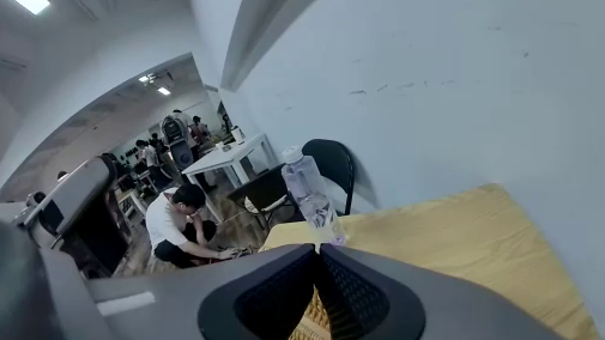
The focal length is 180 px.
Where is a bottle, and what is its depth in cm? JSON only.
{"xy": [303, 180], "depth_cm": 31.1}
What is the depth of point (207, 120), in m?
4.835
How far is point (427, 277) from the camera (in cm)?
6.6
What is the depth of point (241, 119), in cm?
230.3
